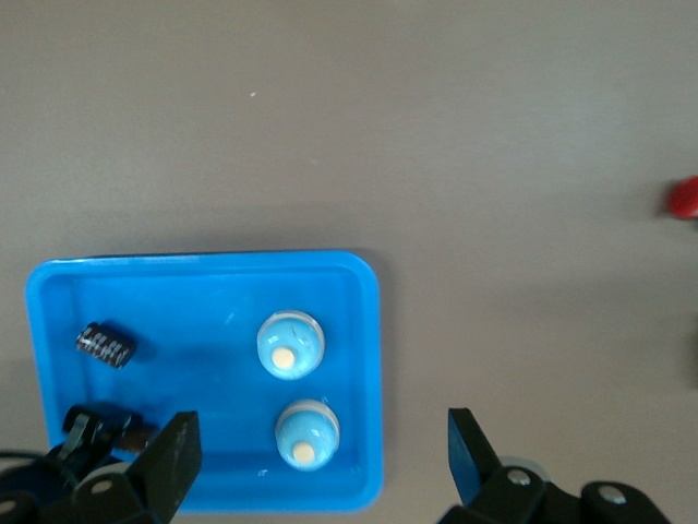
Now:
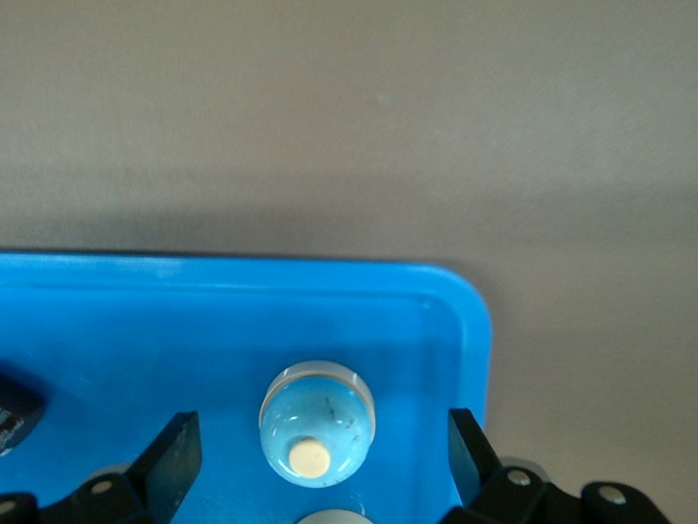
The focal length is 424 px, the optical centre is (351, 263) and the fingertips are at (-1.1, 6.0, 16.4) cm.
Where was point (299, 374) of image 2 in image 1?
[279, 317]
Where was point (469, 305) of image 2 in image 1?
[364, 272]
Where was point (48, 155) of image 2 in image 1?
[134, 203]
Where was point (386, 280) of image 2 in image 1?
[319, 260]
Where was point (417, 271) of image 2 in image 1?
[336, 255]
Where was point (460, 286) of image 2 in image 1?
[359, 262]
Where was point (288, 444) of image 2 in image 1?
[271, 349]
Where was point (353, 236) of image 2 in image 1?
[304, 237]
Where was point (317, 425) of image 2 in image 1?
[287, 340]
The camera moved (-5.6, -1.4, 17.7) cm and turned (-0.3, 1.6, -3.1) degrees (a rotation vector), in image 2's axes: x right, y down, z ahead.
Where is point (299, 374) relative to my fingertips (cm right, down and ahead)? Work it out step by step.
Match in image 1: (279, 317)
Lens distortion: small
With the camera's turn undone = (279, 317) rotated by (0.3, -1.6, 3.1) degrees = (264, 311)
Parallax in y = 311 - 374 = -63 px
Pixels from centre = 311 - 263 = 48 px
Depth = (focal length × move down - pixels from centre × move ahead) / parallax = (424 × (-1.4) - 48 × 17.7) / (-63) = (-593.6 - 849.6) / (-63) = -1443.2 / (-63) = 22.9 cm
Right of the camera = (x - centre x) × depth / focal length = (299 - 351) × 22.9 / 424 = -2.8 cm
Down from the camera = (y - centre y) × depth / focal length = (374 - 263) × 22.9 / 424 = 6.0 cm
Offset = (right, down, depth) - fingertips = (-2.8, 6.0, 22.9) - (-1.1, 6.0, 16.4) = (-1.7, 0.0, 6.5) cm
Between the fingers? no
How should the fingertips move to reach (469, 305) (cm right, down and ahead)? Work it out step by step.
Match in image 1: (364, 272)
Lens distortion: small
With the camera's turn undone = (364, 272) rotated by (0.3, -1.6, 3.1) degrees = (352, 270)
Parallax in x = 352 - 469 = -117 px
Pixels from centre = 352 - 351 = 1 px
Depth = (focal length × move right - pixels from centre × move ahead) / parallax = (424 × (-5.6) - 1 × 17.7) / (-117) = (-2374.4 - 17.7) / (-117) = -2392.1 / (-117) = 20.4 cm
Right of the camera = (x - centre x) × depth / focal length = (469 - 351) × 20.4 / 424 = 5.7 cm
Down from the camera = (y - centre y) × depth / focal length = (305 - 263) × 20.4 / 424 = 2.0 cm
Offset = (right, down, depth) - fingertips = (5.7, 2.0, 20.4) - (-1.1, 6.0, 16.4) = (6.8, -4.0, 4.0) cm
Between the fingers? no
